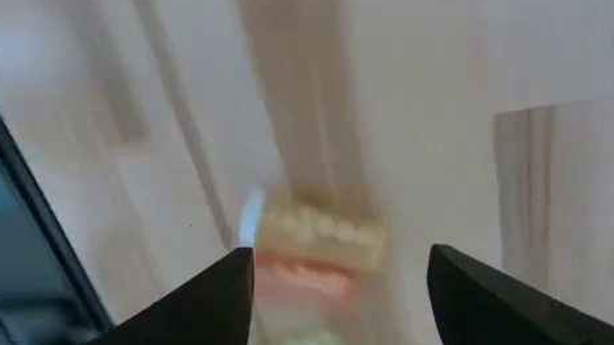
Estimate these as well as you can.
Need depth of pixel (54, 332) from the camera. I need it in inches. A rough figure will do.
11 in
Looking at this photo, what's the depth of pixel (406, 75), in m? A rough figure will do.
0.17 m
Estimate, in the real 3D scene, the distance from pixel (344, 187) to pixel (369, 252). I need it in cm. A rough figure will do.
4 cm
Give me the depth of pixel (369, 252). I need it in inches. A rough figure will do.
8 in
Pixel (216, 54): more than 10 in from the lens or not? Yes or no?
no
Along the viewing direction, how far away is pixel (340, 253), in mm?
209 mm
